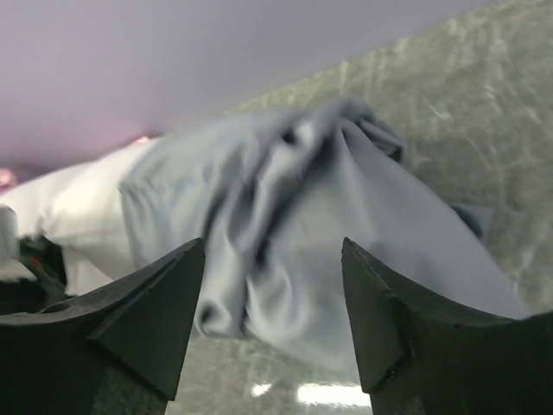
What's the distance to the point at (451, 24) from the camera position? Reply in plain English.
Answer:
Maybe 480 millimetres.
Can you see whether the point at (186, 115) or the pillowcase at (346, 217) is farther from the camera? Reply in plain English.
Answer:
The more distant is the point at (186, 115).
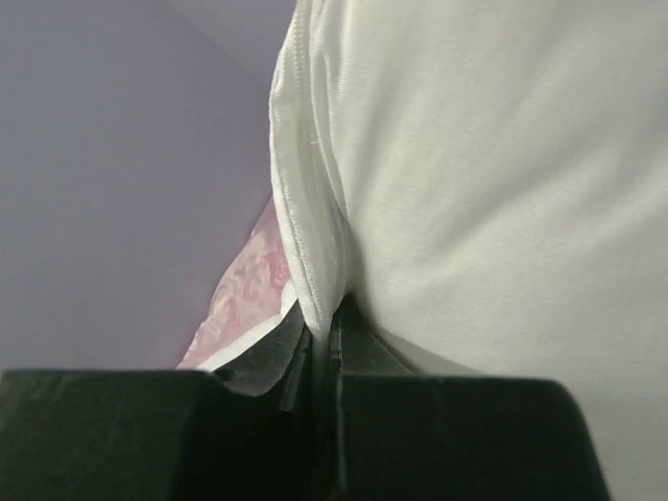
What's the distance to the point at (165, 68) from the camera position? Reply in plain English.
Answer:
Maybe 696 millimetres.
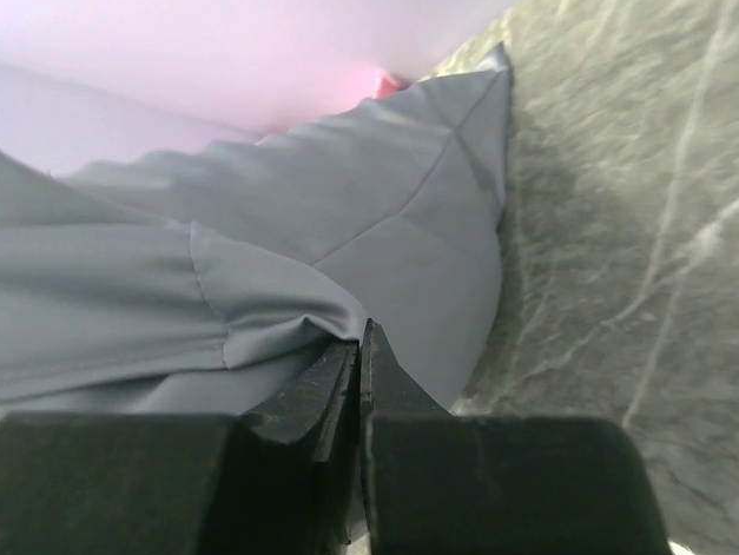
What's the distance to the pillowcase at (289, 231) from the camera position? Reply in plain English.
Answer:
Maybe 242 millimetres.
